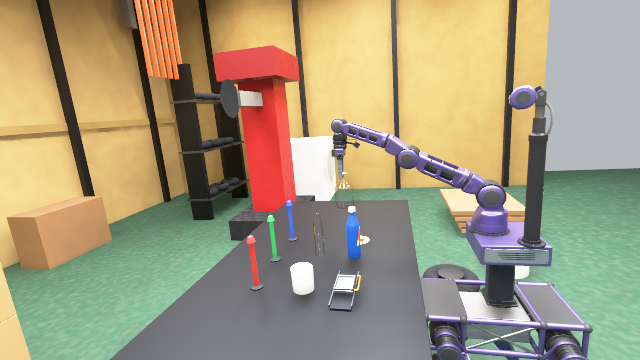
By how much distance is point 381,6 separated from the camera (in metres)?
5.067

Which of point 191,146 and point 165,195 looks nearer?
point 191,146

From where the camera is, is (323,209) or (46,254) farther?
(46,254)

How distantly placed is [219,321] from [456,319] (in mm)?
940

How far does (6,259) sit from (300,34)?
16.480 ft

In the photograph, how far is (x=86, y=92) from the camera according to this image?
4579mm

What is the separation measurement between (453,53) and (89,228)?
5.667 metres

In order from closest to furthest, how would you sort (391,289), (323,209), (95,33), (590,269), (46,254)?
(391,289) → (323,209) → (590,269) → (46,254) → (95,33)

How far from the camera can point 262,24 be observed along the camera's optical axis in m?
5.538

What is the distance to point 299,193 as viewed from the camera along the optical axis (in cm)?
496.0

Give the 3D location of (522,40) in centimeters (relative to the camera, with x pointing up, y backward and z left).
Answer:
(209.1, -475.5, -303.6)

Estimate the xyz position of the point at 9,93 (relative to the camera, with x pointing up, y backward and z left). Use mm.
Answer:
(998, -3658, 3582)

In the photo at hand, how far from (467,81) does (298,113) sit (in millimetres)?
2847

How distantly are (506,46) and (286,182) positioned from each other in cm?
393.9

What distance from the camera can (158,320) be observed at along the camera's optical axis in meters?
1.021

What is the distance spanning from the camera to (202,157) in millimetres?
4498

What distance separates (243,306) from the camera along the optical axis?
1.060m

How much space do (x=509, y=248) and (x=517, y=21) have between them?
4923 millimetres

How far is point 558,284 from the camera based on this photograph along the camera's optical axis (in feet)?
7.976

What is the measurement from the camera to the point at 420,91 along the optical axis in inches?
205.54

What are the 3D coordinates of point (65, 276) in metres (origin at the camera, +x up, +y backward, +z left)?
(-0.984, -3.234, 2.595)

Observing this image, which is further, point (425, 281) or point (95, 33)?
point (95, 33)

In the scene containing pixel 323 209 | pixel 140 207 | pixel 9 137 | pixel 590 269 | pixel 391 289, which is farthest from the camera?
pixel 140 207
